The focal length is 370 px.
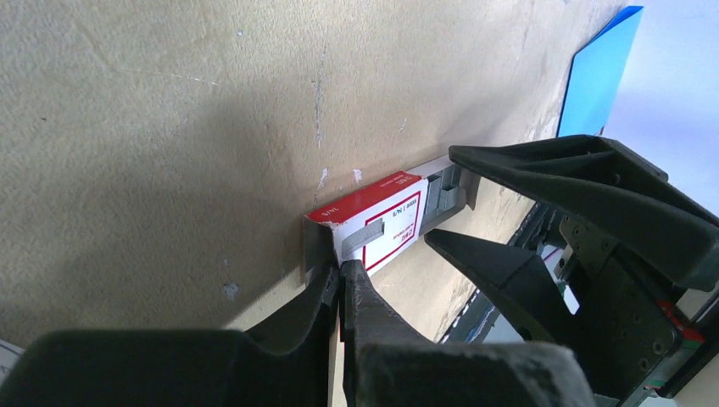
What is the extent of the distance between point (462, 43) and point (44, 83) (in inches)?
7.15

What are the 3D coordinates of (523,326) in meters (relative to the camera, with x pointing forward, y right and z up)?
(0.189, 0.083, -0.063)

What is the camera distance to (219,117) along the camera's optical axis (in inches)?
4.12

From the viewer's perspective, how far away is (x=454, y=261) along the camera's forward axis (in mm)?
214

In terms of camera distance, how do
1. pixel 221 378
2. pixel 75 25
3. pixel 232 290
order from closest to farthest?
1. pixel 221 378
2. pixel 75 25
3. pixel 232 290

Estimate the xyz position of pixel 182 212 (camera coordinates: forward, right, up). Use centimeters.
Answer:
(10.6, -5.3, -0.2)

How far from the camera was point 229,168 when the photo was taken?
0.369 ft

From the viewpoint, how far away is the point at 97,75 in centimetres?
8.0

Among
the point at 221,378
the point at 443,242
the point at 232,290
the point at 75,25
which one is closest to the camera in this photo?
the point at 221,378

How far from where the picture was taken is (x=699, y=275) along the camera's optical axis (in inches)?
4.76

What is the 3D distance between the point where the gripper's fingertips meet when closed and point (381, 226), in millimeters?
24

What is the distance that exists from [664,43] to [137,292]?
2.412 feet

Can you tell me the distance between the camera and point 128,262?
98 millimetres

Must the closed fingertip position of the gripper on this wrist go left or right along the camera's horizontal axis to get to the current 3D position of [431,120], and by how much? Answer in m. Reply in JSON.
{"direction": "right", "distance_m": 0.044}

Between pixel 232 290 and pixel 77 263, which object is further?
pixel 232 290

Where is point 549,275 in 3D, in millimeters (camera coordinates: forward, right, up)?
(219, 111, -41)

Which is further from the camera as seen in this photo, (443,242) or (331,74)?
(443,242)

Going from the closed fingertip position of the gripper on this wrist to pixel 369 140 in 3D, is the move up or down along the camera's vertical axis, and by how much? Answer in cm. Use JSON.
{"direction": "up", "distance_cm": 5.4}

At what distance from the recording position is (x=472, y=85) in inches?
8.75

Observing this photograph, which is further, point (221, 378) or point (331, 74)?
point (331, 74)

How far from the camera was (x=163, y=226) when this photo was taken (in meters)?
0.102

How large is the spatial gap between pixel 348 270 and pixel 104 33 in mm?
95

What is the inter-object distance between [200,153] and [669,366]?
18.8 cm

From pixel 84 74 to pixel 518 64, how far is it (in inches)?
10.62

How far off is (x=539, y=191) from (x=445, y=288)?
159 mm

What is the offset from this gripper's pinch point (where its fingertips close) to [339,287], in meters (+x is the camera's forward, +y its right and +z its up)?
(-0.031, 0.000, -0.001)

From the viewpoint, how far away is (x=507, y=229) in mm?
399
